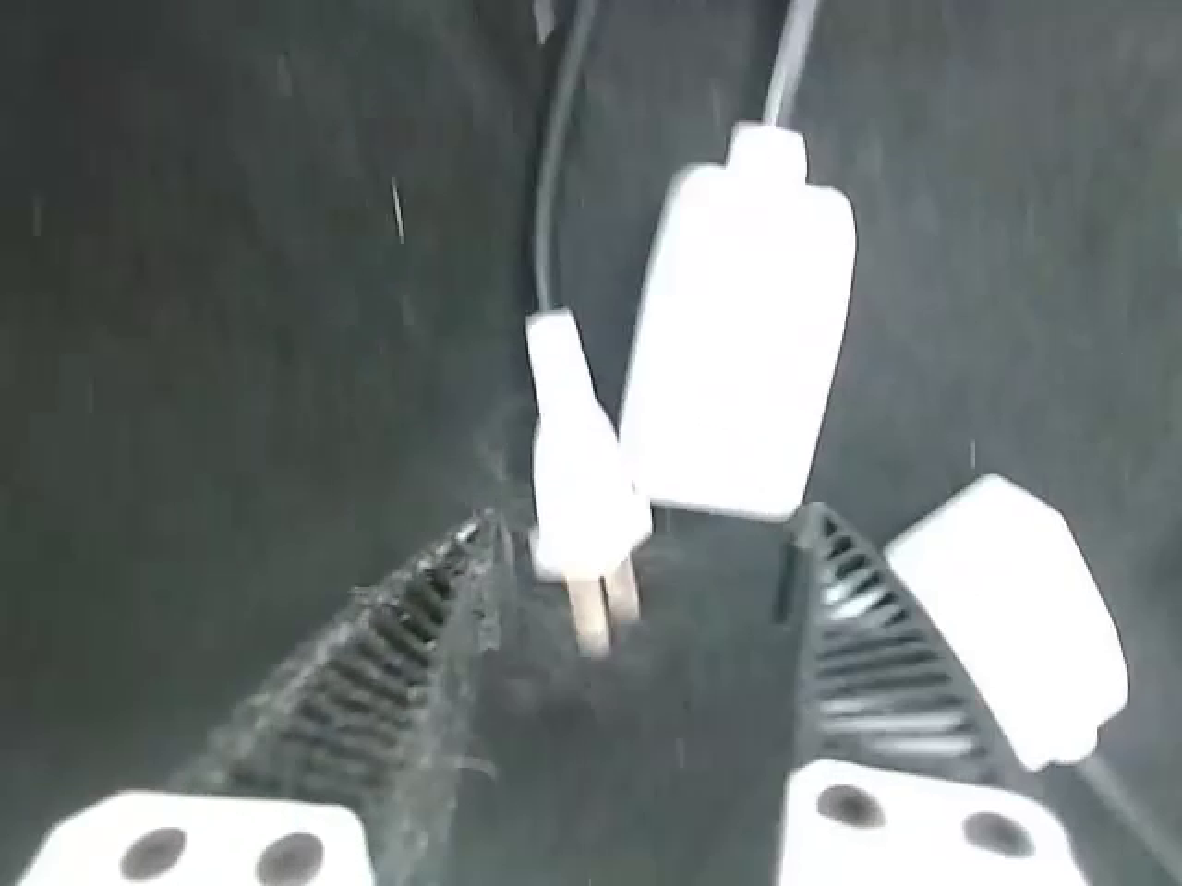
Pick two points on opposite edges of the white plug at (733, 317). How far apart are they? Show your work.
Actual span ≈ 3.3 cm
Endpoints: (643, 300), (841, 339)
Span in the image = sqrt((841 - 643)^2 + (339 - 300)^2) = 202 px
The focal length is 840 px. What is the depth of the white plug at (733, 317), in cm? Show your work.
Depth = focal length * actual span / span in the image = 840 * 3.3 / 202 = 13.7 cm
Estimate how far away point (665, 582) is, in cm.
16.8
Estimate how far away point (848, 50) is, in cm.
14.2
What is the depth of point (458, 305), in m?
0.15
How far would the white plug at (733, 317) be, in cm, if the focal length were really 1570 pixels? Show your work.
Depth = focal length * actual span / span in the image = 1570 * 3.3 / 202 = 25.6 cm
